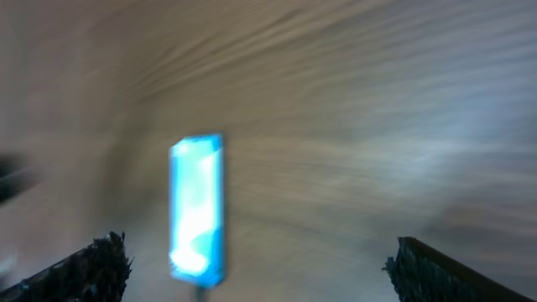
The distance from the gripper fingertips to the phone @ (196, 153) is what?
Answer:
The fingertips are 0.230 metres from the phone @ (196, 153).
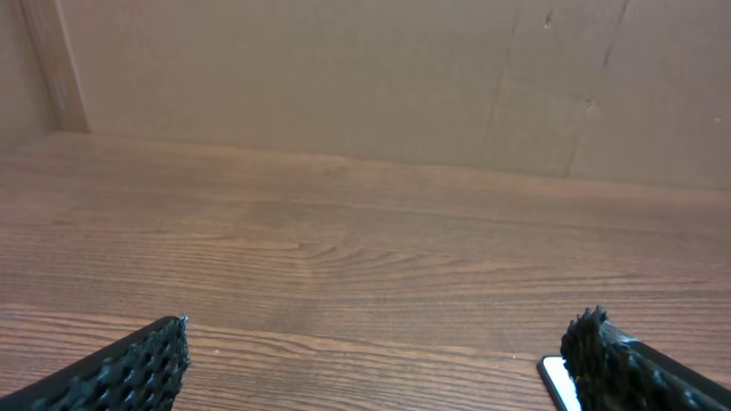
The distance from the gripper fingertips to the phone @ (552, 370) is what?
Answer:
The fingertips are 0.249 metres from the phone @ (552, 370).
